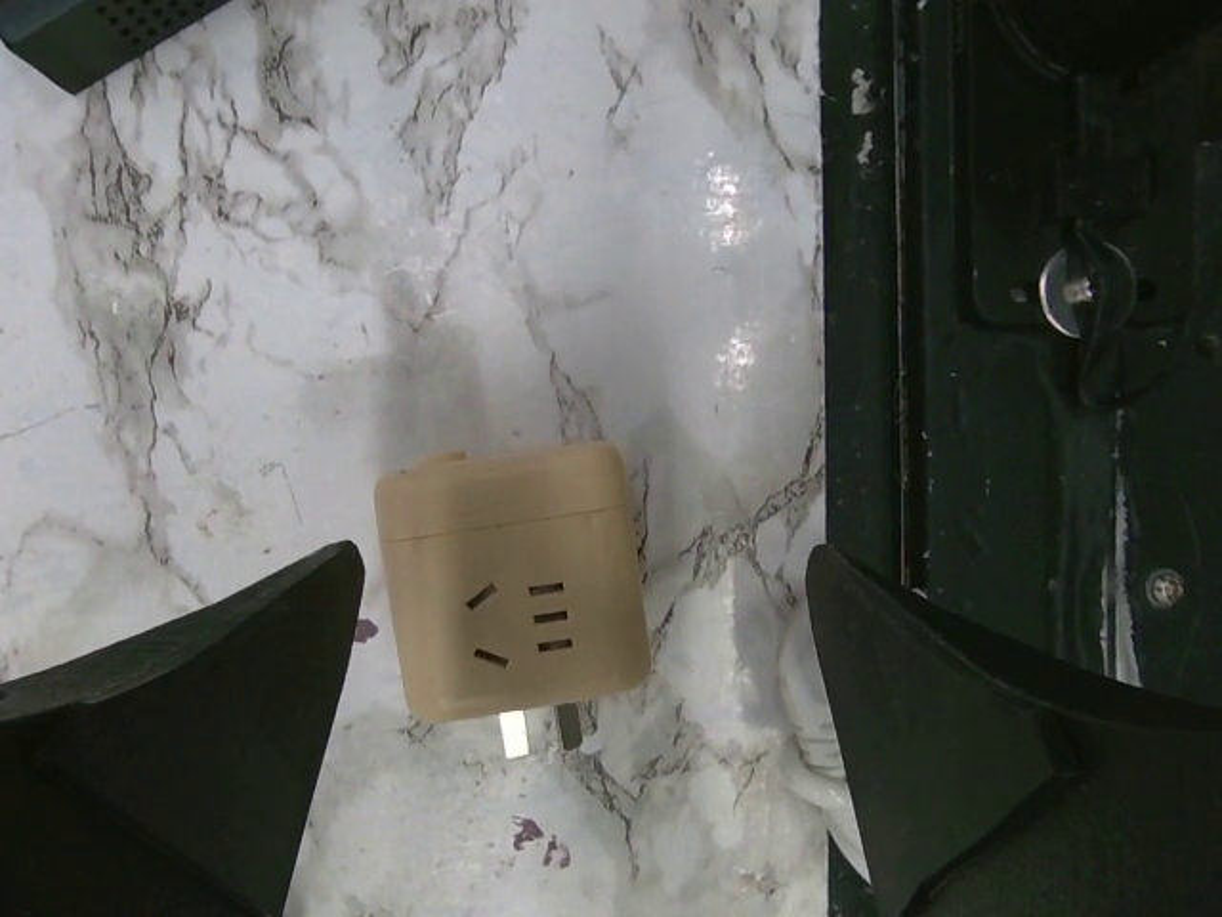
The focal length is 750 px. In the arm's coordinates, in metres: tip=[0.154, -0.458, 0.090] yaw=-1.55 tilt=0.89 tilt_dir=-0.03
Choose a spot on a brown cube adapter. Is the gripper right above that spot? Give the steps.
Brown cube adapter: pixel (506, 549)
Spot straight below the gripper: (582, 554)
Error right in the picture ≈ -0.016 m
Error up in the picture ≈ 0.001 m
Picture right, in the arm's axes = (cos(yaw), sin(yaw)) = (cos(-1.55), sin(-1.55)) = (0.021, -1.000)
Picture up, in the arm's axes = (-sin(yaw), cos(yaw)) = (1.000, 0.021)
Move = error right * picture right + error up * picture up = -0.016 * (0.021, -1.000) + 0.001 * (1.000, 0.021) = (0.001, 0.016) m
Goal = tip + move = (0.154, -0.458) + (0.001, 0.016) = (0.155, -0.442) m
Length of the move = sqrt(0.001^2 + 0.016^2) = 0.016 m
Lined up (within 0.02 m)? 0.016 < 0.02, so yes
